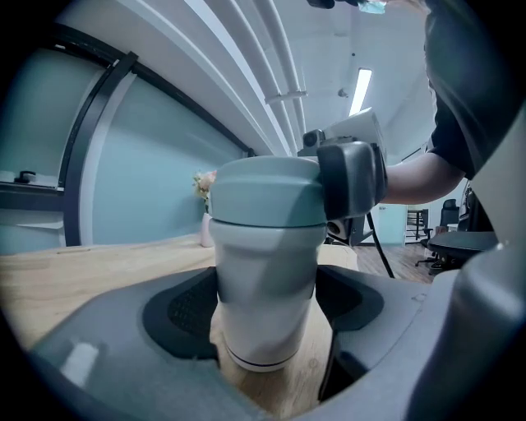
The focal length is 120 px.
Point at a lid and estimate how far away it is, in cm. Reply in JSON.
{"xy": [258, 191], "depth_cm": 5.5}
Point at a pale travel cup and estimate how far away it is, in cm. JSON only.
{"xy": [267, 224], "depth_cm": 5.7}
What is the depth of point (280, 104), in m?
1.064
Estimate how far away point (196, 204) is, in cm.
102.9
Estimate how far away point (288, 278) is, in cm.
6.2
